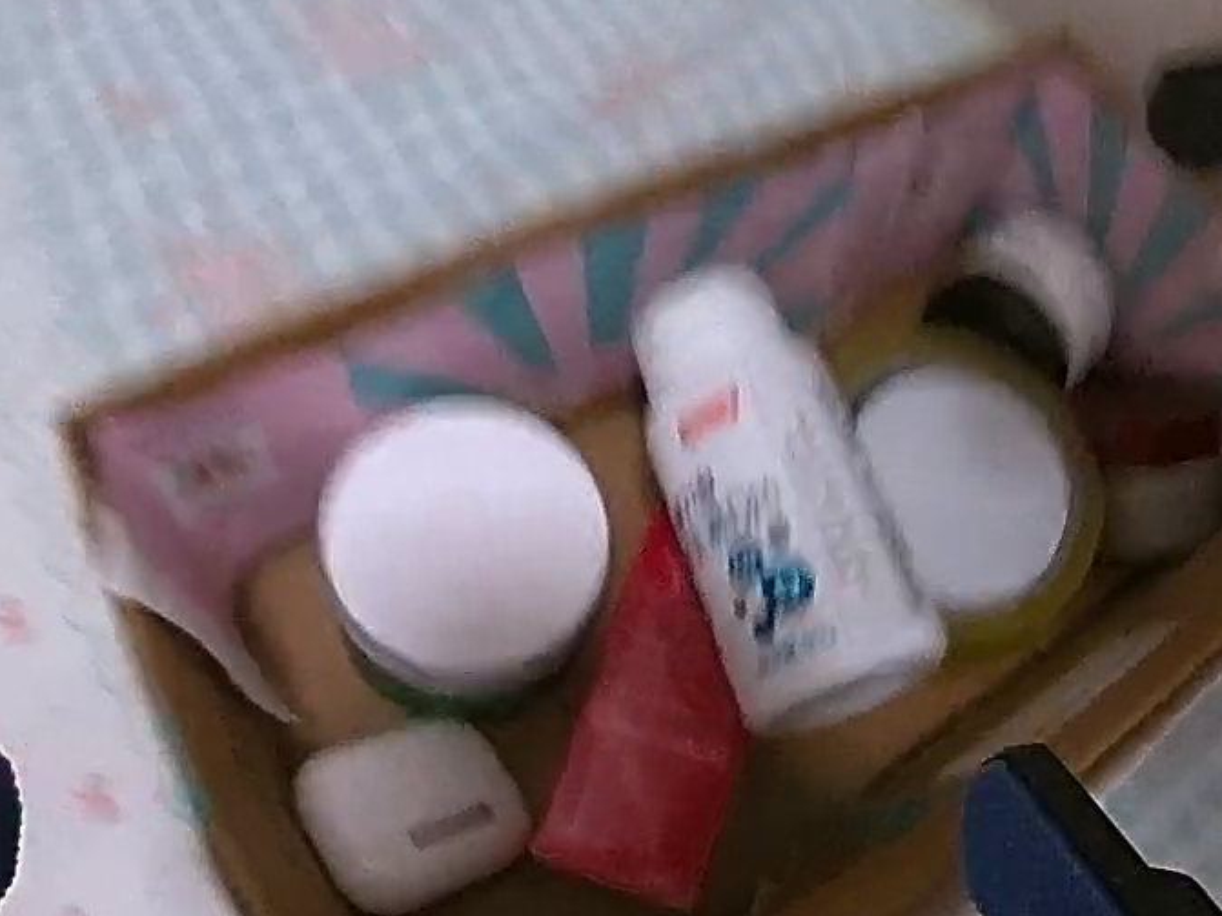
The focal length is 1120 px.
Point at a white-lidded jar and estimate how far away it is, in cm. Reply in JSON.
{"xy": [463, 534], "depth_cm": 29.7}
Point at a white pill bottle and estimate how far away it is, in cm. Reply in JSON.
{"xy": [773, 510], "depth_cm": 26.2}
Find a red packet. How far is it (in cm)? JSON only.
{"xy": [651, 727], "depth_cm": 26.9}
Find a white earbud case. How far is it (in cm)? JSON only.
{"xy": [405, 820], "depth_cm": 27.3}
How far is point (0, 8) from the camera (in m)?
0.460
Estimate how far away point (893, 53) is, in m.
0.436
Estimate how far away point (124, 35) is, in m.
0.450
